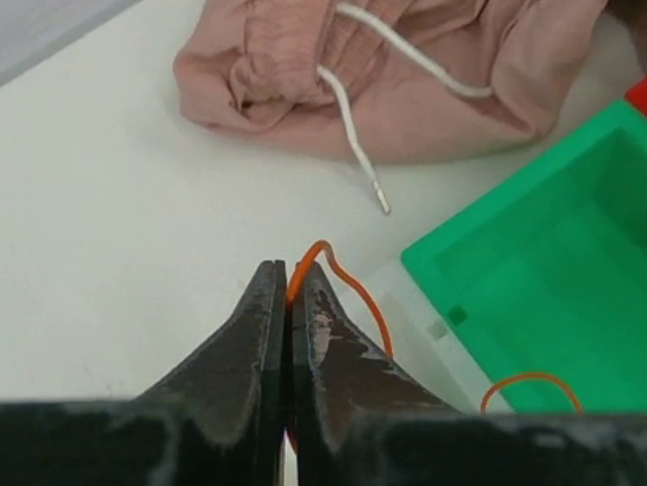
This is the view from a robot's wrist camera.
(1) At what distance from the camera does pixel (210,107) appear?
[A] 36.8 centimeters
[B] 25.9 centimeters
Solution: A
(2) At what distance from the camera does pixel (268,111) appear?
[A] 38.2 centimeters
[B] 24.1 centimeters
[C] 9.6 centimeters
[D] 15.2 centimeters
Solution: A
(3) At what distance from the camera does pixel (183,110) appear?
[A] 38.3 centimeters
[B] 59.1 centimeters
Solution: A
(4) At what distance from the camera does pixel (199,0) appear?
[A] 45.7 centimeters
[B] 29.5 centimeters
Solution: A
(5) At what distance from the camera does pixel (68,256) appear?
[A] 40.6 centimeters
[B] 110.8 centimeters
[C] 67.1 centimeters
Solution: A
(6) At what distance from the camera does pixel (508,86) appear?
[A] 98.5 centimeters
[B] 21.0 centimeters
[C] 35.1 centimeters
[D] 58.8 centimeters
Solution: C
